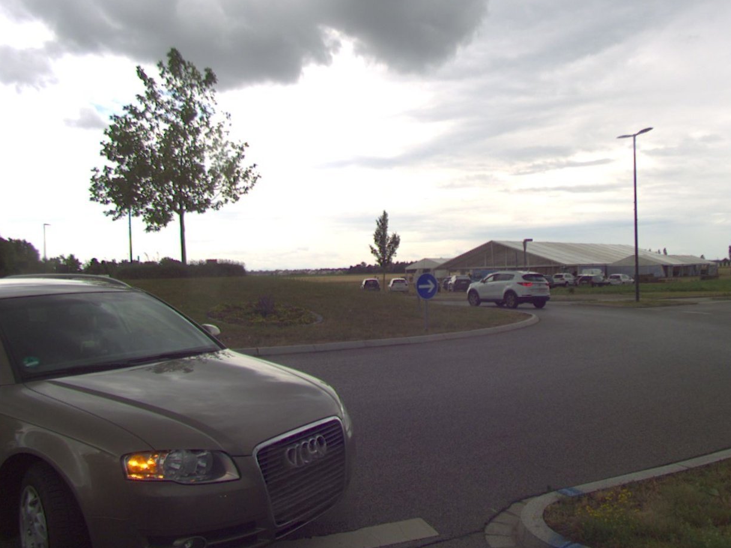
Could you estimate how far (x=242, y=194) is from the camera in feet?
69.6

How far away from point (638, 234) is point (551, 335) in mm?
18867

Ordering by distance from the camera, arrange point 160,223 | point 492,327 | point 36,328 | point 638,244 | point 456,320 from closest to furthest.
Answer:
point 36,328
point 492,327
point 456,320
point 160,223
point 638,244

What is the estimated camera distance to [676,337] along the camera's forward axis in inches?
503

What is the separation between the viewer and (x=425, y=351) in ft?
35.0

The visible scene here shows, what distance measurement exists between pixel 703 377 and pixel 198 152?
61.4 feet

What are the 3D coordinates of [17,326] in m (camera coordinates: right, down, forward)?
(-2.90, 0.43, 5.10)

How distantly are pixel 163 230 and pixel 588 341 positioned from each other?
13573mm

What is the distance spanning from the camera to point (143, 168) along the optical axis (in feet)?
63.0

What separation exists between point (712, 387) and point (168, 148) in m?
17.2

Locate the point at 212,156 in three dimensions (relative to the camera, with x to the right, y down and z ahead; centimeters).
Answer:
(-534, -400, 2124)

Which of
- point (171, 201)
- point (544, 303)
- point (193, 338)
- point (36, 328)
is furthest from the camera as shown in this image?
point (544, 303)

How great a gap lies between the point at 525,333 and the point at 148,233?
12.1 m

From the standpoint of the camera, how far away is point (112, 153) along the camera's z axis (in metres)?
21.4

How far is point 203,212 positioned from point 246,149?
11.7 ft

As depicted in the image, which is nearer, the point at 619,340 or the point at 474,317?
the point at 619,340

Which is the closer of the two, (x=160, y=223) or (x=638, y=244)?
(x=160, y=223)

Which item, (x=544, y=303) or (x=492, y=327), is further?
(x=544, y=303)

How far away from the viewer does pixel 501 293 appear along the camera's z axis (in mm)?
26771

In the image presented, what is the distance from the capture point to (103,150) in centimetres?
2116

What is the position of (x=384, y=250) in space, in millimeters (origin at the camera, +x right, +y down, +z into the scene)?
(1357, -1536, 40871)

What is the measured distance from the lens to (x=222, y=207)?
2300cm

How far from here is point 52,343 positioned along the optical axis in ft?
14.4
